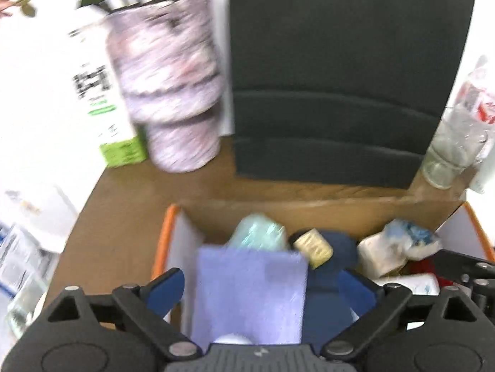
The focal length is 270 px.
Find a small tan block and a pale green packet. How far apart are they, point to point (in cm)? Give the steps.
Small tan block: pixel (313, 246), depth ≈ 24.1 cm
Pale green packet: pixel (259, 235), depth ≈ 23.4 cm
Offset across the image ≈ 5.0 cm
Depth offset = 24.1 - 23.4 = 0.7 cm
Straight-line distance = √(offset across the image² + depth offset²) = √(5.0² + 0.7²) = 5.0 cm
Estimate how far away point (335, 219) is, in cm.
25.9
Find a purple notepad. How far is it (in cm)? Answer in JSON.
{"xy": [250, 298], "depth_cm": 21.1}
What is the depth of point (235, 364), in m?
0.054
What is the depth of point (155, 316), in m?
0.074
